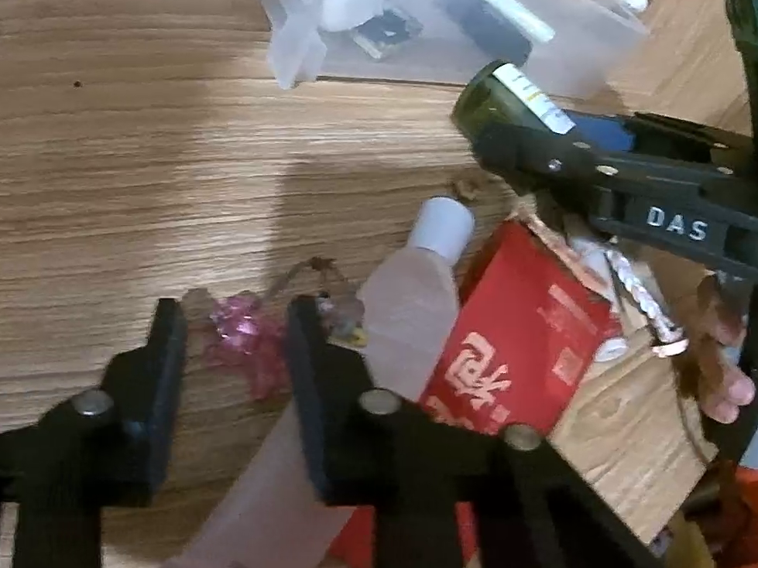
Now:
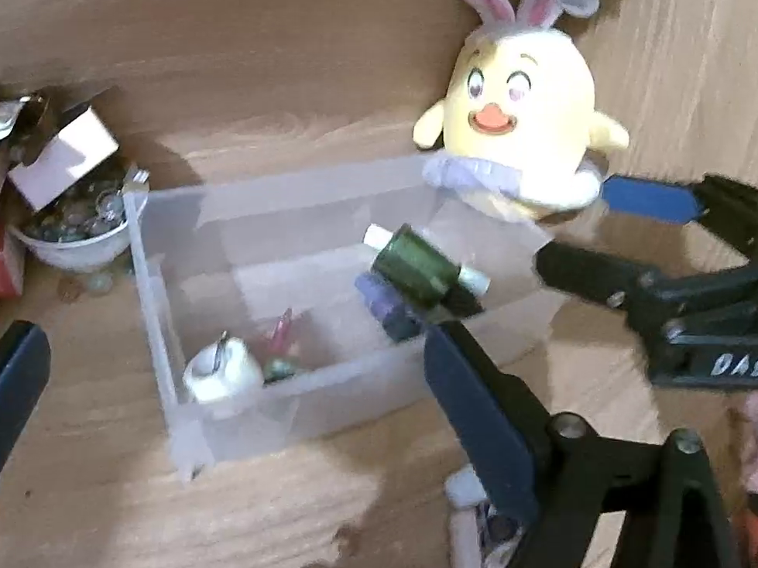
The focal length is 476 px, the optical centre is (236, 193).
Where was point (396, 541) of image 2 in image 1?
[510, 203]
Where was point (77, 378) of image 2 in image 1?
out of view
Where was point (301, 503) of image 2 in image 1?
[414, 137]
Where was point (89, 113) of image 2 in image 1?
out of view
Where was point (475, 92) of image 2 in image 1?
out of view
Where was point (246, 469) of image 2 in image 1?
[351, 92]
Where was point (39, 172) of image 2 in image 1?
out of view
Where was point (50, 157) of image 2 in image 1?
out of view
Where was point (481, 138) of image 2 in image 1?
out of view
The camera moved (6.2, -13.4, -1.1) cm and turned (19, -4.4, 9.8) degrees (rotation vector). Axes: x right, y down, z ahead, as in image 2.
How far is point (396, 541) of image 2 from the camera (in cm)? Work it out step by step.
In image 1: (510, 203)
Lens distortion: too large to triangulate
Depth by eye ≈ 18.4 cm
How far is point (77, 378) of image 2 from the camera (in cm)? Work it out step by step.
In image 1: out of view, so can't triangulate
Depth by eye ≈ 27.0 cm
